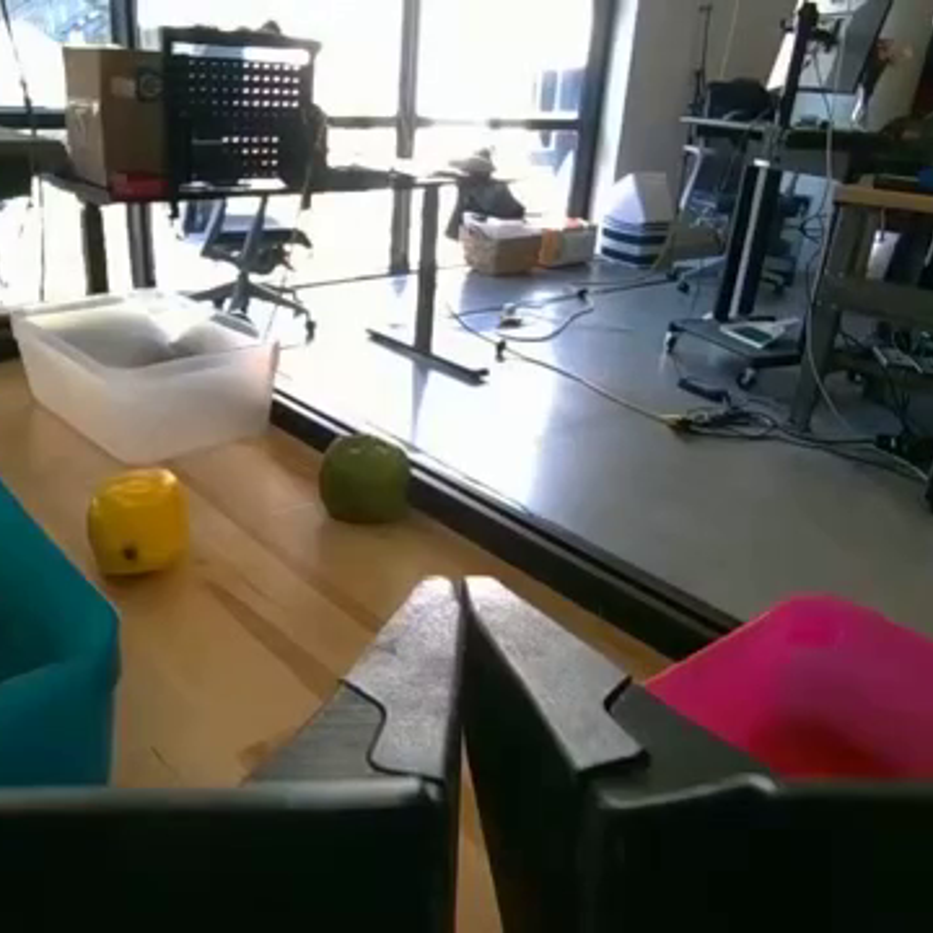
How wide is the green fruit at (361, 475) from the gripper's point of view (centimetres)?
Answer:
roughly 4.9 cm
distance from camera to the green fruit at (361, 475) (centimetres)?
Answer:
Maybe 46.2 cm.
